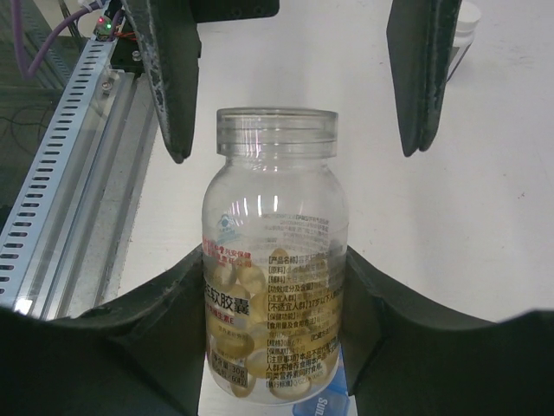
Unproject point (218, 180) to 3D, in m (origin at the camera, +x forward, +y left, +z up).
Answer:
(0.104, 0.018, 0.009)

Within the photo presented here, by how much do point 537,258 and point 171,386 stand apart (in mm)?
375

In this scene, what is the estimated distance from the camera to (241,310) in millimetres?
101

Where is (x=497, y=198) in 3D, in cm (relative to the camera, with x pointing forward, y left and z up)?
(36.1, -23.7, 1.3)

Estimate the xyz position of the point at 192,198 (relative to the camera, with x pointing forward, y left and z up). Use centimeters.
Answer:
(34.6, 8.8, 1.2)

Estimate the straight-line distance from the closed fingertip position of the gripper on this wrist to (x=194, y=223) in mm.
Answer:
202

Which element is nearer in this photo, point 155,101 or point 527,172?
point 155,101

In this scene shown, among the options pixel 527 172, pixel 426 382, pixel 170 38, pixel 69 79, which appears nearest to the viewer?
pixel 426 382

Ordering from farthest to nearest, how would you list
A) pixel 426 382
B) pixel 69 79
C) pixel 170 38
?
pixel 69 79 > pixel 170 38 > pixel 426 382

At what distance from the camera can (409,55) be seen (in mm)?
113

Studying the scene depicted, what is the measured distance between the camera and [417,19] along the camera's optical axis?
104 mm

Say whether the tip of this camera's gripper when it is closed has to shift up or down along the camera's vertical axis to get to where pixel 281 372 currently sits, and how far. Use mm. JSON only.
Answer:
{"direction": "down", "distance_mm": 33}

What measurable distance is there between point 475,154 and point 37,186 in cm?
48.3

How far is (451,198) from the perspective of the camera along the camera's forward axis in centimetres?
35.8

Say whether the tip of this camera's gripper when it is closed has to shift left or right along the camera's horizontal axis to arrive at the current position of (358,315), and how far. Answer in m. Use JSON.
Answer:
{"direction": "right", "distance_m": 0.026}

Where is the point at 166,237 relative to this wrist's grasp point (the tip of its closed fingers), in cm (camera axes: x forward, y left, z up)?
(17.7, 10.7, -0.9)

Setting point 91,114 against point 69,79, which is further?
point 69,79

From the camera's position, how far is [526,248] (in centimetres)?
33.5

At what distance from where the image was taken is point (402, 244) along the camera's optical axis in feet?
1.090

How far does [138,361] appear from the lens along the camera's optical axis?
0.065 metres

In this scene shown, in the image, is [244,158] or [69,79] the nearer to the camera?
[244,158]

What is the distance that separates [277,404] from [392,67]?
13.2 cm

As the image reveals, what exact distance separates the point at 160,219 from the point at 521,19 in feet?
1.951

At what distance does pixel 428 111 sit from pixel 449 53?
1.8cm

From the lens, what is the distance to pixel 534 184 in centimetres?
37.1

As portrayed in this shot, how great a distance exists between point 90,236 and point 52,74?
2.584 feet

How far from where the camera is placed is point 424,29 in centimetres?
10.2
